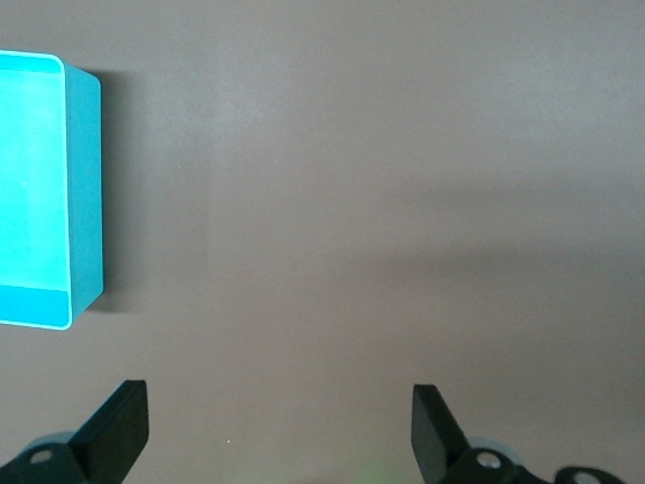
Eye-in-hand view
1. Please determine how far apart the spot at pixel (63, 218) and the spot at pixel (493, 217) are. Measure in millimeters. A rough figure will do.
594
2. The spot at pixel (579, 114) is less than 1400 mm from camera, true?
Yes
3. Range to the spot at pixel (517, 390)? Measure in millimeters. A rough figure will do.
664
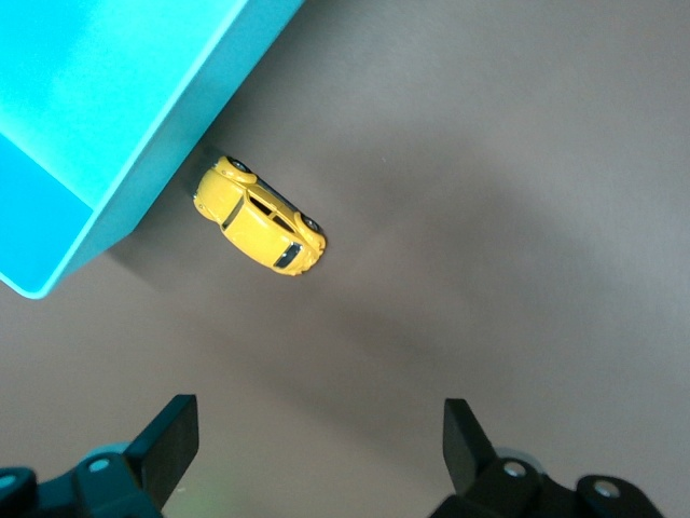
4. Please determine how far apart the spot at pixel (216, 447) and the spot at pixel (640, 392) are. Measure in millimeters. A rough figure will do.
401
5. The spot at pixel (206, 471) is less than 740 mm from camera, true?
Yes
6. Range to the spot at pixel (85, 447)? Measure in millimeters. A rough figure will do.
455
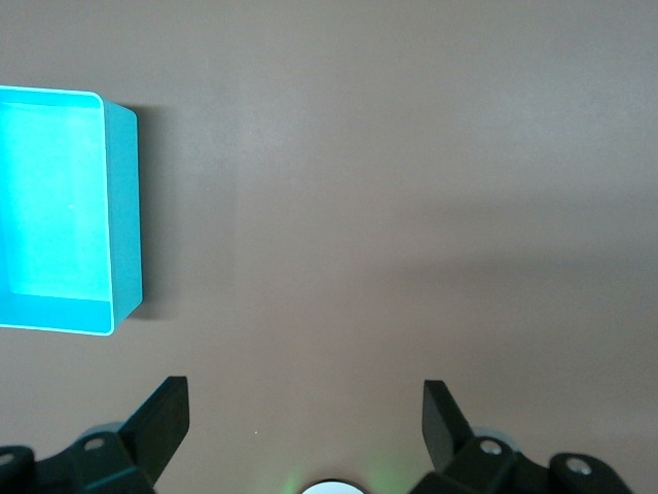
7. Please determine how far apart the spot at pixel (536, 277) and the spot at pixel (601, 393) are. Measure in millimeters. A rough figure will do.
238
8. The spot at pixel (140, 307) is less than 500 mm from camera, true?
No
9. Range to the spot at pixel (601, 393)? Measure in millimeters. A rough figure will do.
655
